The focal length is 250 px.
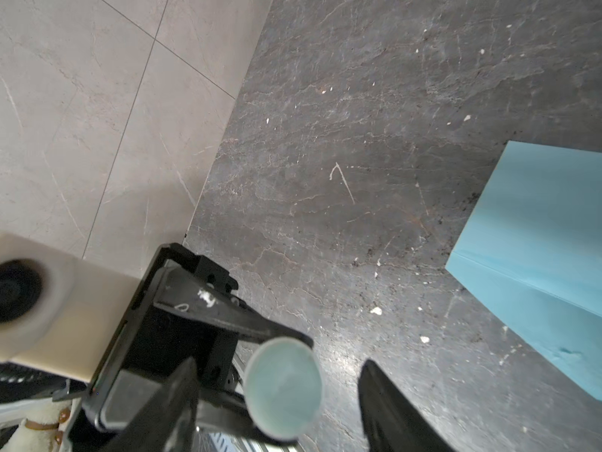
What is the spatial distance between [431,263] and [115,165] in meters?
0.630

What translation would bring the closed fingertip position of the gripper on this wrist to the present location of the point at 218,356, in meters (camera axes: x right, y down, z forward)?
(-0.039, 0.019, 0.048)

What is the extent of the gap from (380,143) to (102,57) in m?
0.549

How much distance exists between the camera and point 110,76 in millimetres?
480

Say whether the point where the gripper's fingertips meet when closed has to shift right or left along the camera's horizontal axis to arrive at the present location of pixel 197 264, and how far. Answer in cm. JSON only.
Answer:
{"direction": "left", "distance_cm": 5.7}

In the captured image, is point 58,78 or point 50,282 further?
point 58,78

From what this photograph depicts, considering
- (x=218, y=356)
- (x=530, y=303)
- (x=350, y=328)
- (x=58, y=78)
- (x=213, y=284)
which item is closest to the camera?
(x=218, y=356)

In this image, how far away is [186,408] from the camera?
79 mm

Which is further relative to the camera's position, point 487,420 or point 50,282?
point 487,420

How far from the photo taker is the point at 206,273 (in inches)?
6.34

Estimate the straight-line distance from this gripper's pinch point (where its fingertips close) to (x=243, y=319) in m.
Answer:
0.026

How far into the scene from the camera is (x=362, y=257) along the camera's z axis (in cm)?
32.1

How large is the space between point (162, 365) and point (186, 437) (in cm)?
5.3

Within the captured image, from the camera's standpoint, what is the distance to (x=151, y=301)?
0.405 feet

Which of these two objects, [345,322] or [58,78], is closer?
[345,322]

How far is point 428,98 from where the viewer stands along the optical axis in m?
0.312

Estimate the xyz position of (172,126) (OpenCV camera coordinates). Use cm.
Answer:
(-31.4, -22.5, 58.8)

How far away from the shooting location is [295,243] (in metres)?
0.391

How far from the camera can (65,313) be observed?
0.102 meters

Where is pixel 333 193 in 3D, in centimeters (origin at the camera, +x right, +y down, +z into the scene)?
(4.3, -4.4, 36.8)

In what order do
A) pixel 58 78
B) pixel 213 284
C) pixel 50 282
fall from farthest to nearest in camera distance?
pixel 58 78, pixel 213 284, pixel 50 282

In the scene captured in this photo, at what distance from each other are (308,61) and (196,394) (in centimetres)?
49.6

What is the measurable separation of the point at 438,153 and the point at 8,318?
0.345m

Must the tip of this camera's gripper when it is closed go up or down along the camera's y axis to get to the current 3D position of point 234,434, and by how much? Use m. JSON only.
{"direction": "down", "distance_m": 0.022}

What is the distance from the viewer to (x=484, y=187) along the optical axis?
10.34 inches

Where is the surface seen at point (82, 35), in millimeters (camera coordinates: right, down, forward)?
(-405, -331, 434)
